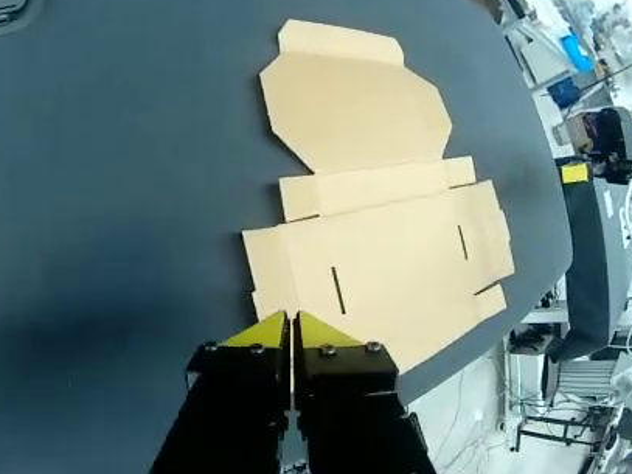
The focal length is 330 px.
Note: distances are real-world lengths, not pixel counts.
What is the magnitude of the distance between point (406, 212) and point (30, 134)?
37.7 centimetres

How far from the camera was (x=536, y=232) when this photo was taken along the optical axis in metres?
0.513

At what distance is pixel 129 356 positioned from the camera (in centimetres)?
20.7

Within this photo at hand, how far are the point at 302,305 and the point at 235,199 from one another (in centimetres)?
10.6

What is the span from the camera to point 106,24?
0.218 meters

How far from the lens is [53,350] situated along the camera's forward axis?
177mm

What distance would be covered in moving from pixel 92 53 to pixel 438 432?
177.0cm

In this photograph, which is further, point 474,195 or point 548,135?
point 548,135

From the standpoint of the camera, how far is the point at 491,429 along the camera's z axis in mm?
1518

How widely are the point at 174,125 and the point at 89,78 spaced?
9.6cm

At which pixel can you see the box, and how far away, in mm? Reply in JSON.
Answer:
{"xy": [379, 202], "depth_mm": 334}

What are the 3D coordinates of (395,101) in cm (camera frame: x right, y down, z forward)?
(10.0, -16.3, 36.9)

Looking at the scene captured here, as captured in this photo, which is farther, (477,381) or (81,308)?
(477,381)

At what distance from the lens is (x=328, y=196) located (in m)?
0.305

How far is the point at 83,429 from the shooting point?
6.93 inches

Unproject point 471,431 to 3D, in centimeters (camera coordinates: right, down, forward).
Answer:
(86.3, 109.1, 142.7)

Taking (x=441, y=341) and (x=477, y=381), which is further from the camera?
(x=477, y=381)

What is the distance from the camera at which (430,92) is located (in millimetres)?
406
